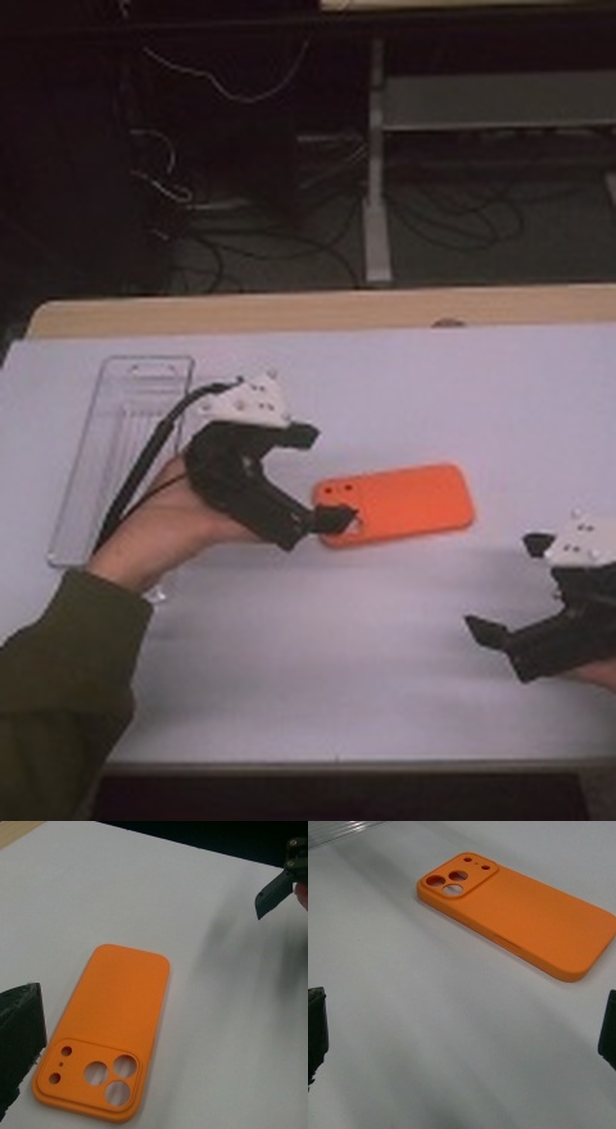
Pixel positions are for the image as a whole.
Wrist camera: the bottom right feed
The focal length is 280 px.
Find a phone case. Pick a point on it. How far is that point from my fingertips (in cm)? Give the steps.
Where the fingertips would meet: at (457, 991), depth ≈ 11.2 cm
Phone case: at (519, 911), depth ≈ 21.1 cm
Forward = object depth - fingertip depth = 21.1 - 11.2 = 9.9 cm
Right of the fingertips ≈ 5.5 cm
Down from the fingertips ≈ -5.4 cm
Total distance = sqrt(forward^2 + right^2 + down^2) = sqrt(9.9^2 + 5.5^2 + (-5.4)^2) = 12.5 cm
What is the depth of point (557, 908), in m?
0.211
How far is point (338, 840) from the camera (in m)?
0.319
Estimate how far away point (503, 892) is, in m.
0.225
